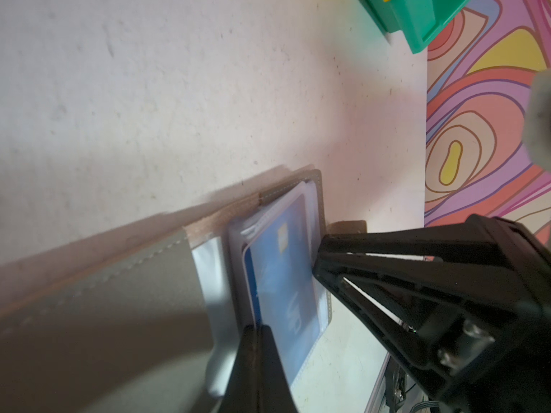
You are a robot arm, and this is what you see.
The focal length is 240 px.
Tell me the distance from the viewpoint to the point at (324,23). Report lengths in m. 0.155 m
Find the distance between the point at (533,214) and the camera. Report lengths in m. 0.537 m
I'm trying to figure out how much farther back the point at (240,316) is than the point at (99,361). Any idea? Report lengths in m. 0.041 m
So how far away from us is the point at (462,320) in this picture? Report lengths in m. 0.113 m
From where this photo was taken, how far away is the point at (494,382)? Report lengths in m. 0.109 m
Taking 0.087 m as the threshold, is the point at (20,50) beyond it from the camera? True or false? False
